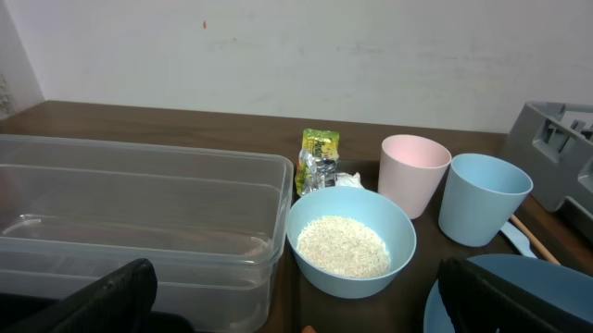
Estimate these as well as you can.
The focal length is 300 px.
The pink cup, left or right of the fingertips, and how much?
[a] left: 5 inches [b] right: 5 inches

[b]

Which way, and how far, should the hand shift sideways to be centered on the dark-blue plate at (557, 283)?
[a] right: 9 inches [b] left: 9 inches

[a]

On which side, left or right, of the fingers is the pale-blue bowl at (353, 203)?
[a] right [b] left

[a]

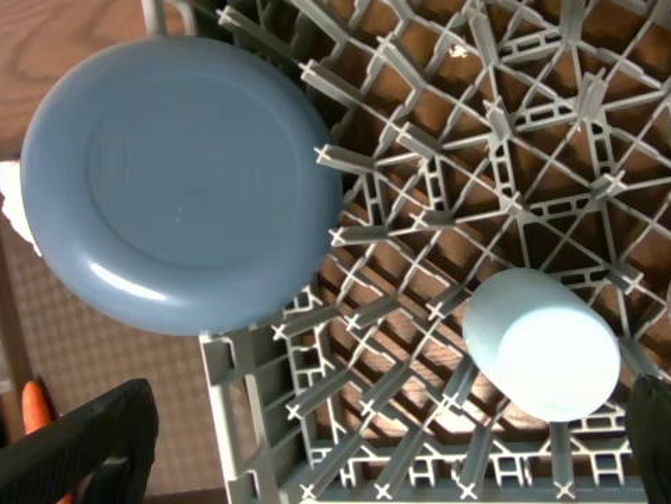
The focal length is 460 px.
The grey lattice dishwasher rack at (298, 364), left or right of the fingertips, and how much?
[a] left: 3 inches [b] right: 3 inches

[a]

